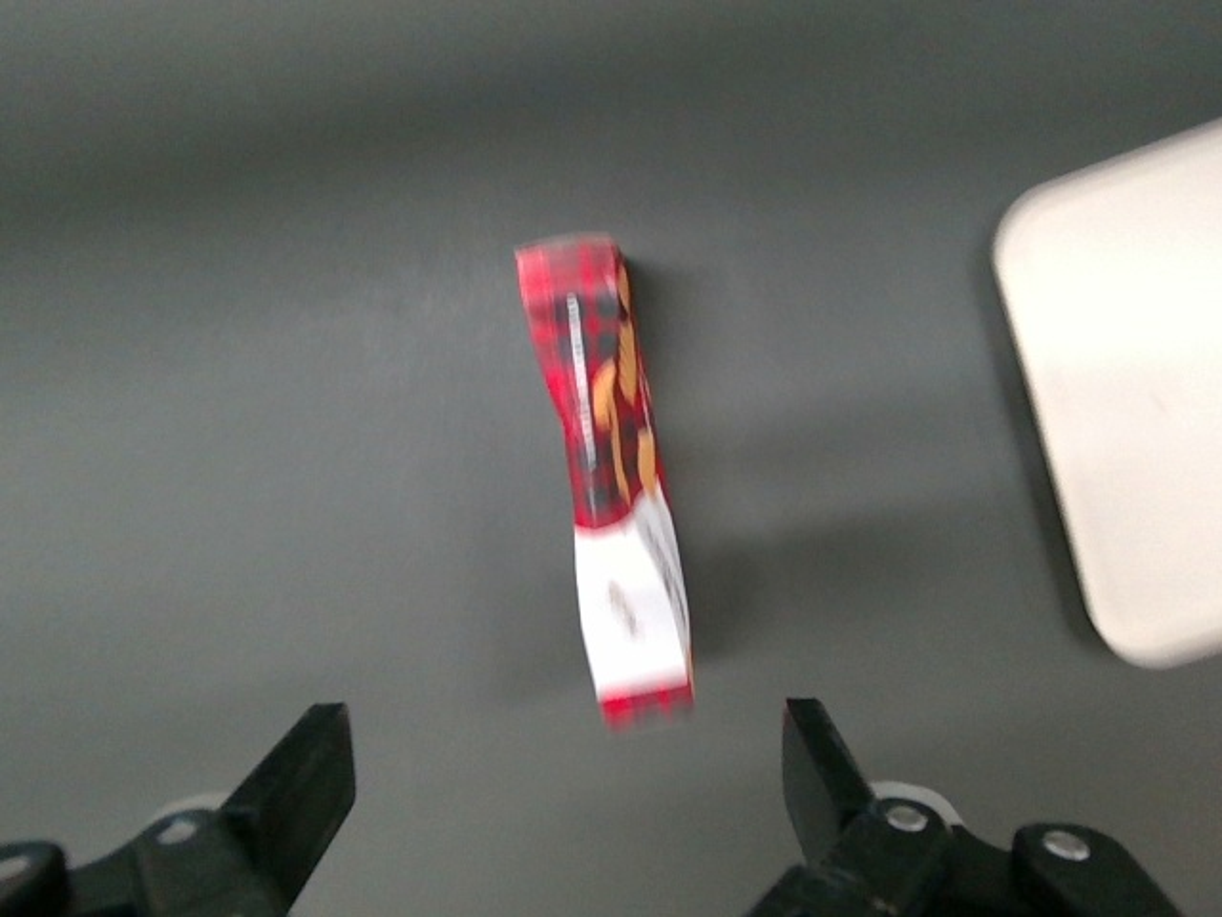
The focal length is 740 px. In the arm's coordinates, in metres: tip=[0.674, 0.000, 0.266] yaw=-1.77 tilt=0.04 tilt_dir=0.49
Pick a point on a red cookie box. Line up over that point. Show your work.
Red cookie box: pixel (615, 497)
Spot straight below the gripper: (595, 545)
Gap right in the picture ≈ 0.009 m
Gap up in the picture ≈ 0.020 m
Picture right, in the arm's axes = (cos(yaw), sin(yaw)) = (cos(-1.77), sin(-1.77)) = (-0.198, -0.980)
Picture up, in the arm's axes = (-sin(yaw), cos(yaw)) = (0.980, -0.198)
Move = gap right * picture right + gap up * picture up = 0.009 * (-0.198, -0.980) + 0.020 * (0.980, -0.198) = (0.018, -0.013) m
New position = tip + move = (0.674, 0.000) + (0.018, -0.013) = (0.692, -0.013) m
Length of the move = sqrt(0.018^2 + (-0.013)^2) = 0.022 m
Lined up to begin with (within 0.02 m)? 0.022 >= 0.02, so no
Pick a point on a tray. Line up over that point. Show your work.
Tray: pixel (1127, 400)
Spot straight below the gripper: (595, 545)
Gap right in the picture ≈ 0.287 m
Gap up in the picture ≈ 0.053 m
Picture right, in the arm's axes = (cos(yaw), sin(yaw)) = (cos(-1.77), sin(-1.77)) = (-0.198, -0.980)
Picture up, in the arm's axes = (-sin(yaw), cos(yaw)) = (0.980, -0.198)
Move = gap right * picture right + gap up * picture up = 0.287 * (-0.198, -0.980) + 0.053 * (0.980, -0.198) = (-0.005, -0.292) m
New position = tip + move = (0.674, 0.000) + (-0.005, -0.292) = (0.669, -0.292) m
Length of the move = sqrt((-0.005)^2 + (-0.292)^2) = 0.292 m
Lined up to begin with (within 0.02 m)? 0.292 >= 0.02, so no
